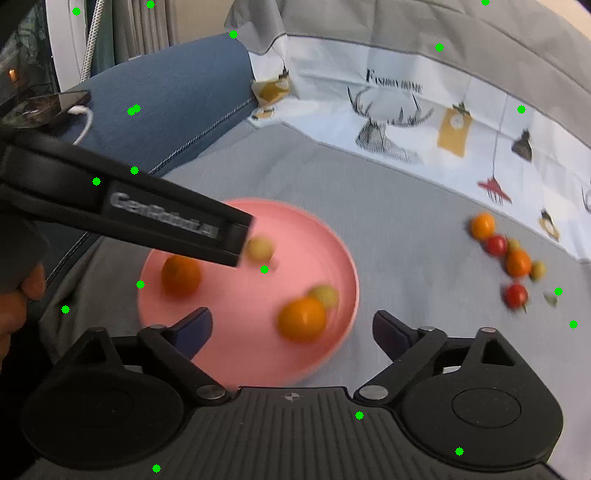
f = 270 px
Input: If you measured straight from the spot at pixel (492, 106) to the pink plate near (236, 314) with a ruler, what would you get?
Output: From the spot at pixel (492, 106) to the pink plate near (236, 314) it is 23.4 inches.
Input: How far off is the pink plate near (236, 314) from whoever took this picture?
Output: Relative to the camera, the pink plate near (236, 314) sits at a depth of 9.4 inches.
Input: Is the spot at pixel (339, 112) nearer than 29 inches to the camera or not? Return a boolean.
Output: True
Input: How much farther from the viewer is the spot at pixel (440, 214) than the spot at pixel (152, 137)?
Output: Depth-wise, the spot at pixel (440, 214) exceeds the spot at pixel (152, 137) by 2.1 inches.
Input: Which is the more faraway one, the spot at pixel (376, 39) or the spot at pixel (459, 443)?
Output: Of the spot at pixel (376, 39) and the spot at pixel (459, 443), the one farther from the camera is the spot at pixel (376, 39).
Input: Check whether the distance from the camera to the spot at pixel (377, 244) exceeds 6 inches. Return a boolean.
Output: True
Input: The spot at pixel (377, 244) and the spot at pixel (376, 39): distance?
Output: The distance of the spot at pixel (377, 244) from the spot at pixel (376, 39) is about 17.0 inches.
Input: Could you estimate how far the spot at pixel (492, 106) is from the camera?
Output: The depth of the spot at pixel (492, 106) is 15.7 inches.
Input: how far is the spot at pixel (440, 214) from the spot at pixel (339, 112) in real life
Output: The estimated distance from the spot at pixel (440, 214) to the spot at pixel (339, 112) is 11.9 inches.
